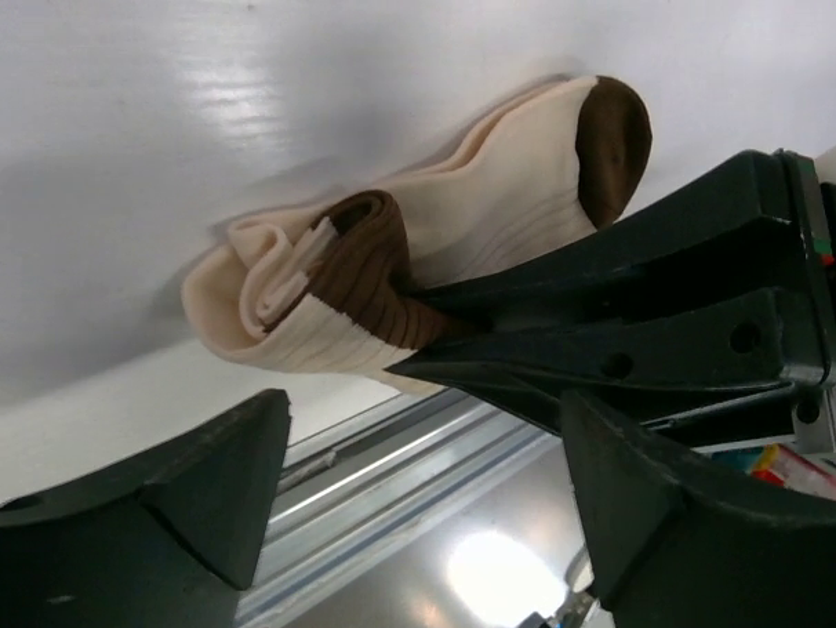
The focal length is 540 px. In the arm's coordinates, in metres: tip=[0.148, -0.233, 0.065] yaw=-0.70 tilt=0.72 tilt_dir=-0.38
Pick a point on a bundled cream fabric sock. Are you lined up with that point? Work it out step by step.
Bundled cream fabric sock: pixel (308, 286)
Where the gripper would land if lowered vertically: (371, 350)
Error right in the picture ≈ -0.013 m
Error up in the picture ≈ 0.025 m
Picture right, in the arm's axes = (cos(yaw), sin(yaw)) = (cos(-0.70), sin(-0.70)) = (0.765, -0.644)
Picture up, in the arm's axes = (-sin(yaw), cos(yaw)) = (0.644, 0.765)
Move = error right × picture right + error up × picture up = -0.013 × (0.765, -0.644) + 0.025 × (0.644, 0.765) = (0.006, 0.027) m
Goal = tip + move = (0.148, -0.233) + (0.006, 0.027) = (0.154, -0.206) m
Length of the move = √(0.006² + 0.027²) = 0.028 m
Lined up (within 0.02 m)? 0.028 ≥ 0.02, so no
